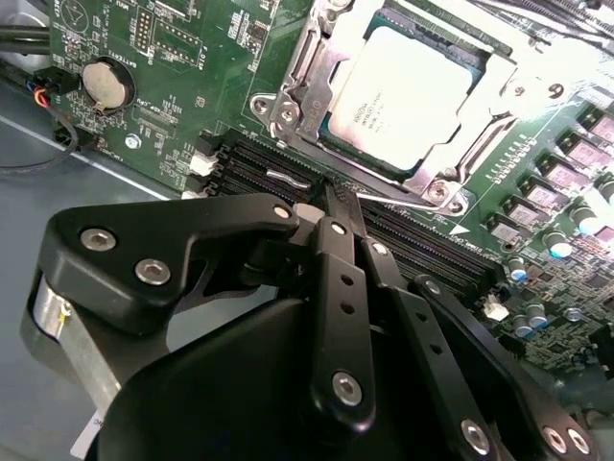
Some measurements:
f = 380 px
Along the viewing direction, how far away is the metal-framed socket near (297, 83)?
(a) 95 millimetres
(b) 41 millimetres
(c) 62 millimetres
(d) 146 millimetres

d

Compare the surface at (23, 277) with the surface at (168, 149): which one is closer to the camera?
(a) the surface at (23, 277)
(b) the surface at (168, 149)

a

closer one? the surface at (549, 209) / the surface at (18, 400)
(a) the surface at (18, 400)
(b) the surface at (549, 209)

a

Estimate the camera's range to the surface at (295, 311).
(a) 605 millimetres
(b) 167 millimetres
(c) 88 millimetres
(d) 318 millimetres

c

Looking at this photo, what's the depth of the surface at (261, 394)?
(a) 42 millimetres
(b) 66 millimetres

b

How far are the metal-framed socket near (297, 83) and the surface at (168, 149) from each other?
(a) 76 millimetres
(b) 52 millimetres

a

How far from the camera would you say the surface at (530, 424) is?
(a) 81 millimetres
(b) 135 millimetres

a

